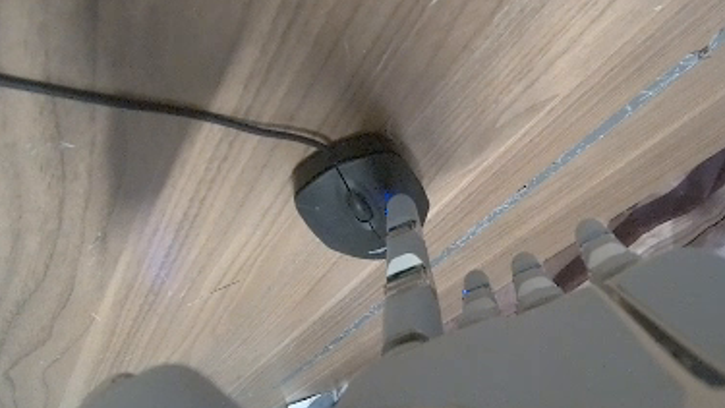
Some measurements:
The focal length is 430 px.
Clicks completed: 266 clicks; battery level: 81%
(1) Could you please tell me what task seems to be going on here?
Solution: A robot hand seems to be touching or pressing a computer mouse with one finger.
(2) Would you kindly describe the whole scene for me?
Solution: A pale robot hand reaches in from the bottom of the view over a wood-grain surface. One of its fingers extends to a dark, corded object, whose cable runs off to the left. A greyish strip crosses the surface diagonally, and some dark reddish material is visible at the right edge.
(3) Which is nearer to the camera, would you say: the surface at (459, 234) or the surface at (82, 200)?
Solution: surface at (82, 200)
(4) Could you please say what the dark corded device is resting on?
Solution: It is resting on a wooden-looking surface.
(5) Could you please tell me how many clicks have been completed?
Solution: 266 clicks
